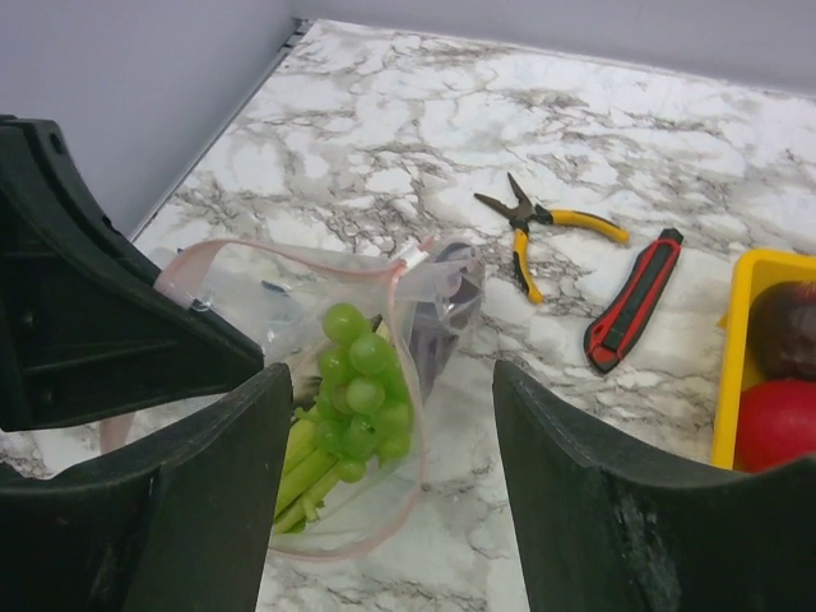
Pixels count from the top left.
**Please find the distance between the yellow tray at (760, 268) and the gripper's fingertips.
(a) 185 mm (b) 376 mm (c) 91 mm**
b

